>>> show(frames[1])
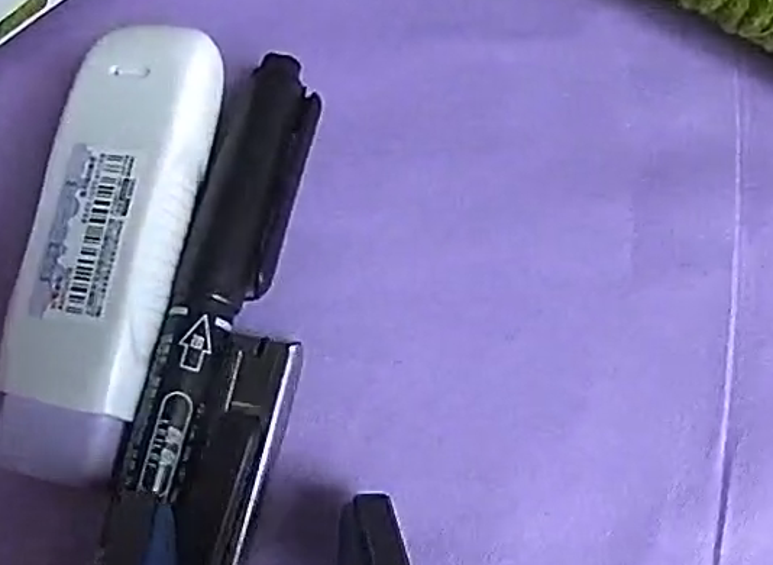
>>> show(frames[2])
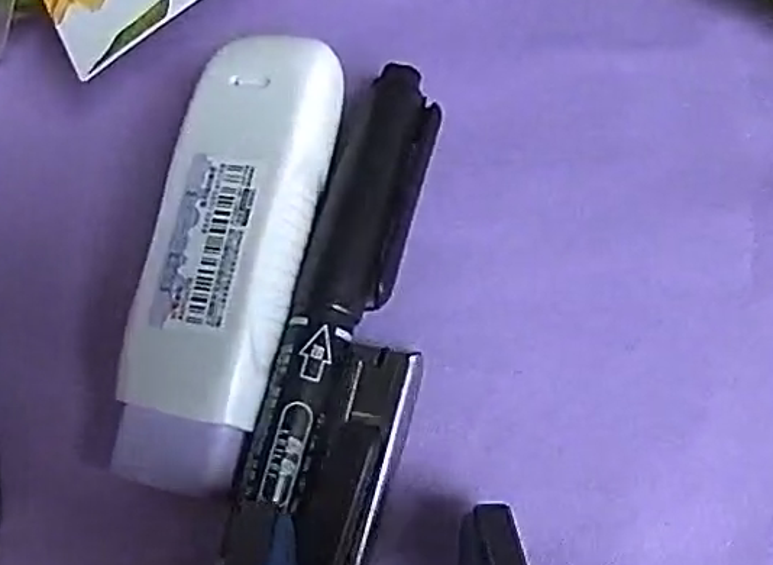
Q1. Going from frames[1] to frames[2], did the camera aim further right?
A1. no

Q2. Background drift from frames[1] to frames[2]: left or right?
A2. right

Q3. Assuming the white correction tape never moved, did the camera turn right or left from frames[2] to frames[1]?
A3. right

